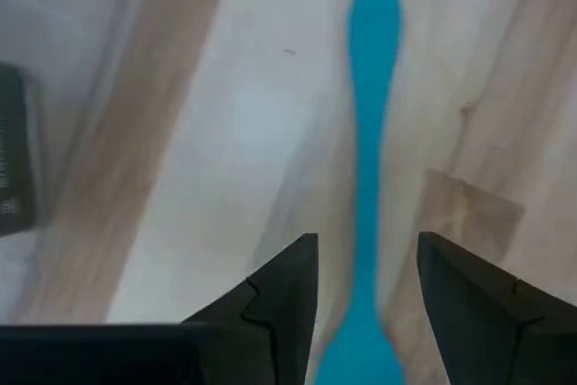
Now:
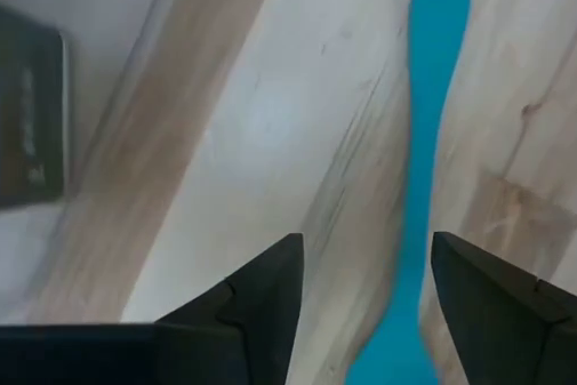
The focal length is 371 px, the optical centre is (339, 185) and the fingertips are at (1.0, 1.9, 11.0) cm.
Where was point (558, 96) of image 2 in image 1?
[493, 95]
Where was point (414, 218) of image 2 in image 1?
[365, 218]
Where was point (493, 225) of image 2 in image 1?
[442, 220]
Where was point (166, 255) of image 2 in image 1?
[143, 264]
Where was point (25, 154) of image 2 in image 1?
out of view
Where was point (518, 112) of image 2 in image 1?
[456, 113]
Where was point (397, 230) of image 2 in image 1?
[352, 230]
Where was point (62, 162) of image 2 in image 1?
[34, 193]
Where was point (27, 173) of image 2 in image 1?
out of view
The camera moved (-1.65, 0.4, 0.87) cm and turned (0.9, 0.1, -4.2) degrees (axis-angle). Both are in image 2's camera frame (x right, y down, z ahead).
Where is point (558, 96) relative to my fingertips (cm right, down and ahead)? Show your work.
Same point in image 1: (493, 95)
Lens distortion: small
Corrected for the turn = (493, 95) rotated by (-0.9, -0.1, 4.2) degrees = (498, 113)
Parallax in x = 498 − 558 = -60 px
Pixels from centre = 498 − 339 = 159 px
Depth = (focal length × move right − pixels from centre × move ahead) / parallax = (371 × (-1.65) − 159 × 0.87) / (-60) = (-612.15 − 138.33) / (-60) = -750.48 / (-60) = 12.5 cm
Right of the camera = (x − centre x) × depth / focal length = (558 − 339) × 12.5 / 371 = 7.4 cm
Down from the camera = (y − centre y) × depth / focal length = (96 − 185) × 12.5 / 371 = -3.0 cm
From the fingertips = (right, down, depth) − fingertips = (7.4, -3.0, 12.5) − (1.0, 1.9, 11.0) = (6.4, -4.9, 1.5) cm
Would closing now pinch that exact spot? no
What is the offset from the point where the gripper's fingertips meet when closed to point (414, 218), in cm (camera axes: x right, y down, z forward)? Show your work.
Same point in image 1: (365, 218)
Lens distortion: small
Corrected for the turn = (365, 218) rotated by (-0.9, -0.1, 4.2) degrees = (362, 226)
Parallax in x = 362 − 414 = -52 px
Pixels from centre = 362 − 339 = 23 px
Depth = (focal length × move right − pixels from centre × move ahead) / parallax = (371 × (-1.65) − 23 × 0.87) / (-52) = (-612.15 − 20.01) / (-52) = -632.16 / (-52) = 12.2 cm
Right of the camera = (x − centre x) × depth / focal length = (414 − 339) × 12.2 / 371 = 2.5 cm
Down from the camera = (y − centre y) × depth / focal length = (218 − 185) × 12.2 / 371 = 1.1 cm
From the fingertips = (right, down, depth) − fingertips = (2.5, 1.1, 12.2) − (1.0, 1.9, 11.0) = (1.5, -0.8, 1.2) cm
Would closing now pinch that exact spot? maybe
